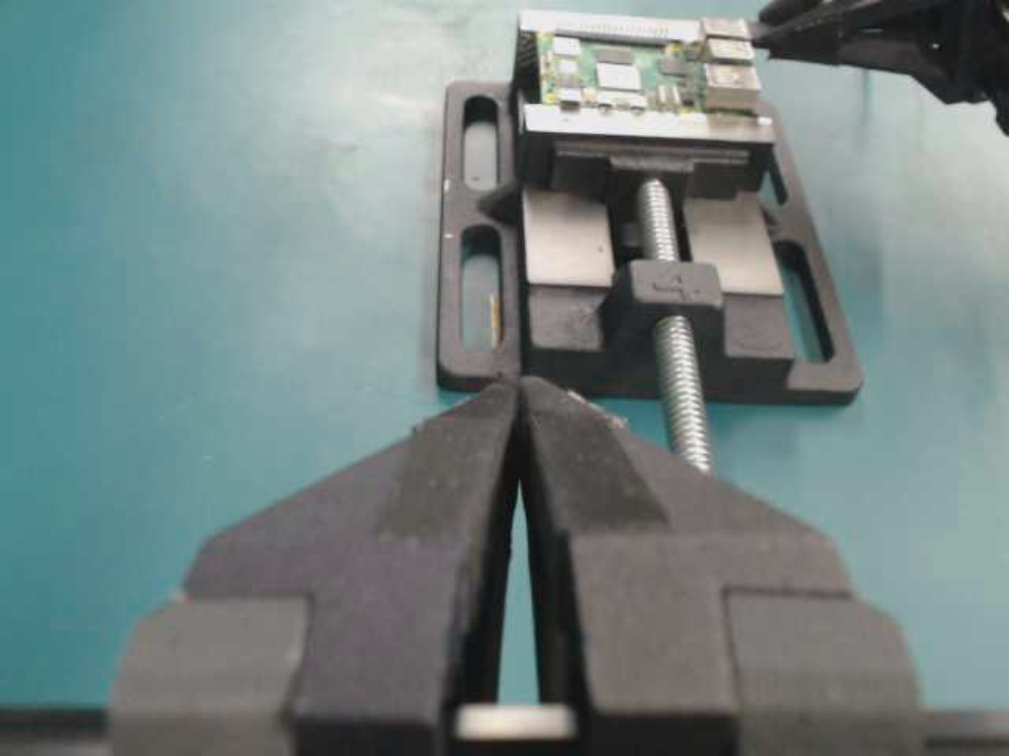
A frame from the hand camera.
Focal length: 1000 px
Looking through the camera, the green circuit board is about 0.432 metres away.
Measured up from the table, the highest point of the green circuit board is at 0.061 metres.
